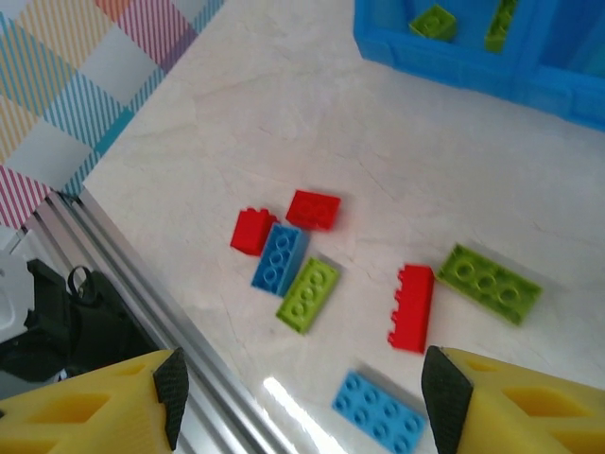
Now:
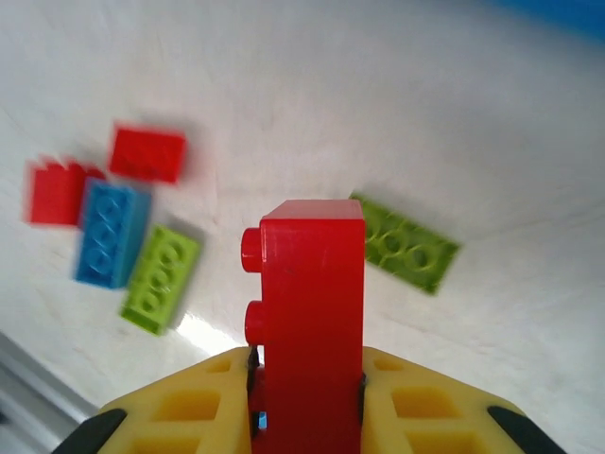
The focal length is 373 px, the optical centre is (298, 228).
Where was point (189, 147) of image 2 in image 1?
[341, 209]
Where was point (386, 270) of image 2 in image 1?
[479, 302]
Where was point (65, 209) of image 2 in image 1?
[256, 239]
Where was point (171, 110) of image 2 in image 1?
[330, 185]
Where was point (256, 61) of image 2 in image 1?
[393, 157]
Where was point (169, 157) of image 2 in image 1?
[328, 212]
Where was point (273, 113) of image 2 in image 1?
[401, 191]
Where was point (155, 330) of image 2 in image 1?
[298, 330]
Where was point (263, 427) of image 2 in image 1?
moved
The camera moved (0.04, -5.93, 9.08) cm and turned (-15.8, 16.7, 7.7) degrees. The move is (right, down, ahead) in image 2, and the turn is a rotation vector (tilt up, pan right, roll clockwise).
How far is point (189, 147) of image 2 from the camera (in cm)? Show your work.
Same point in image 1: (341, 209)
Lens distortion: small
Without the rotation = (341, 209) rotated by (15.8, -16.7, -7.7) degrees = (220, 102)
Parallax in y = 102 - 147 = -45 px
Pixels from centre = 102 - 228 = -126 px
Depth = (focal length * move down - pixels from centre * move ahead) / parallax = (373 * (-5.93) - (-126) * 9.08) / (-45) = (-2211.89 - (-1144.08)) / (-45) = -1067.81 / (-45) = 23.7 cm
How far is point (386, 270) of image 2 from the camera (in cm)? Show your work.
Same point in image 1: (479, 302)
Lens distortion: small
Without the rotation = (479, 302) rotated by (15.8, -16.7, -7.7) degrees = (358, 180)
Parallax in y = 180 - 270 = -90 px
Pixels from centre = 180 - 228 = -48 px
Depth = (focal length * move down - pixels from centre * move ahead) / parallax = (373 * (-5.93) - (-48) * 9.08) / (-90) = (-2211.89 - (-435.84)) / (-90) = -1776.05 / (-90) = 19.7 cm
